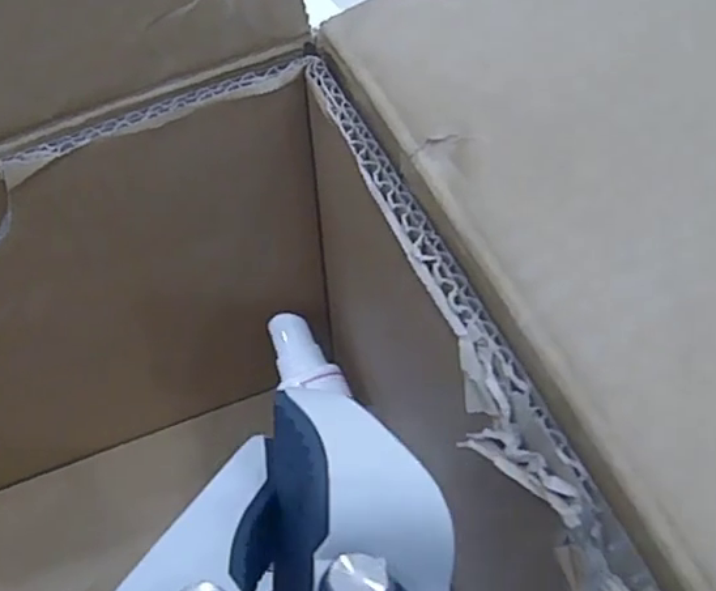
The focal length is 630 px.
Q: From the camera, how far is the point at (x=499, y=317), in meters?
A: 0.128
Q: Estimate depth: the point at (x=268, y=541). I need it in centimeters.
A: 10.7
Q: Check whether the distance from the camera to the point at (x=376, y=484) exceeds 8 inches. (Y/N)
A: N
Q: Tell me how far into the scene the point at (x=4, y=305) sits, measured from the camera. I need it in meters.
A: 0.195
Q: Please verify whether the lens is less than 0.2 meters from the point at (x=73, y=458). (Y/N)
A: N
